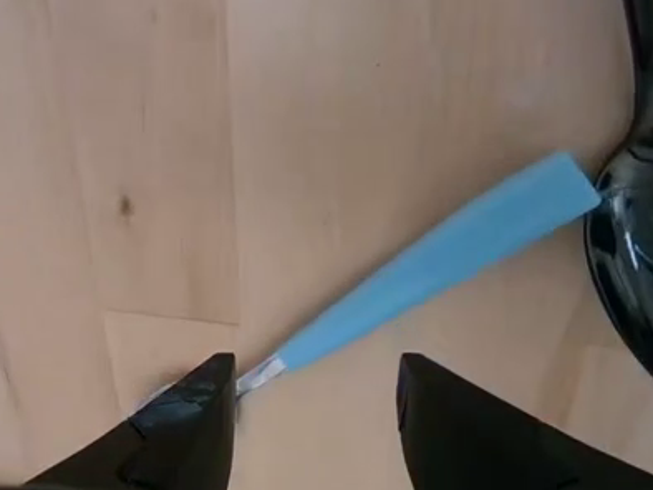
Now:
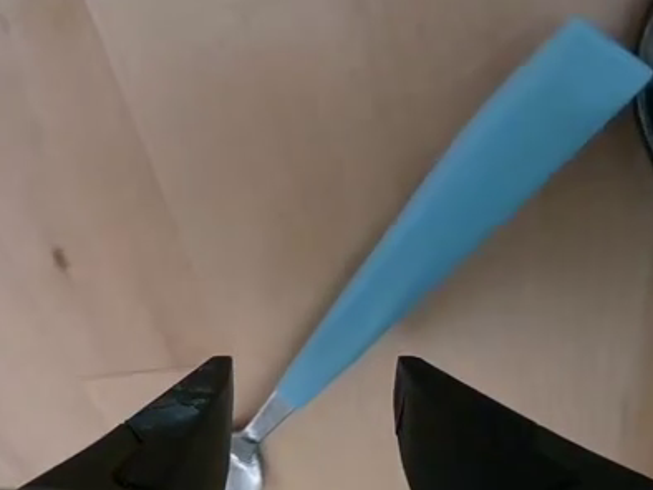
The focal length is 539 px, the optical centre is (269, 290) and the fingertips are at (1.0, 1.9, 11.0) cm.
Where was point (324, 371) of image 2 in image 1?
[321, 346]
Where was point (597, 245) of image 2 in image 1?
[536, 302]
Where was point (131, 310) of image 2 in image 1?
[172, 263]
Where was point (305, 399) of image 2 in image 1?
[299, 365]
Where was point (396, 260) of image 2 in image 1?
[402, 274]
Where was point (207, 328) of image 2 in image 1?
[230, 291]
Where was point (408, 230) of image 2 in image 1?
[416, 255]
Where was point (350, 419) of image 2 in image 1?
[334, 386]
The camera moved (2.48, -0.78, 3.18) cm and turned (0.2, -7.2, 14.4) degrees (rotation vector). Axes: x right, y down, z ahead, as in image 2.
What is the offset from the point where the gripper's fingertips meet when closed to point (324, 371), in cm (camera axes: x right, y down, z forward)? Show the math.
Match in image 1: (321, 346)
Lens distortion: small
Corrected for the turn = (321, 346) rotated by (-0.2, 7.2, -14.4) degrees = (403, 326)
Shift in x = 403 - 324 = 79 px
Pixels from centre = 403 - 269 = 134 px
Depth = (focal length * move right - pixels from centre * move ahead) / shift = (539 * 2.48 - 134 * 3.18) / 79 = (1336.72 - 426.12) / 79 = 910.6 / 79 = 11.5 cm
Right of the camera = (x - centre x) * depth / focal length = (324 - 269) * 11.5 / 539 = 1.2 cm
Down from the camera = (y - centre y) * depth / focal length = (371 - 290) * 11.5 / 539 = 1.7 cm
Offset = (right, down, depth) - fingertips = (1.2, 1.7, 11.5) - (1.0, 1.9, 11.0) = (0.2, -0.2, 0.5) cm
Between the fingers? maybe
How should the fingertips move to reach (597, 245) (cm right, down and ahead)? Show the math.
Match in image 1: (536, 302)
Lens distortion: small
Corrected for the turn = (536, 302) rotated by (-0.2, 7.2, -14.4) degrees = (620, 224)
Shift in x = 620 - 597 = 23 px
Pixels from centre = 620 - 269 = 351 px
Depth = (focal length * move right - pixels from centre * move ahead) / shift = (539 * 2.48 - 351 * 3.18) / 23 = (1336.72 - 1116.18) / 23 = 220.54 / 23 = 9.6 cm
Right of the camera = (x - centre x) * depth / focal length = (597 - 269) * 9.6 / 539 = 5.8 cm
Down from the camera = (y - centre y) * depth / focal length = (245 - 290) * 9.6 / 539 = -0.8 cm
Offset = (right, down, depth) - fingertips = (5.8, -0.8, 9.6) - (1.0, 1.9, 11.0) = (4.8, -2.7, -1.4) cm
Between the fingers? no
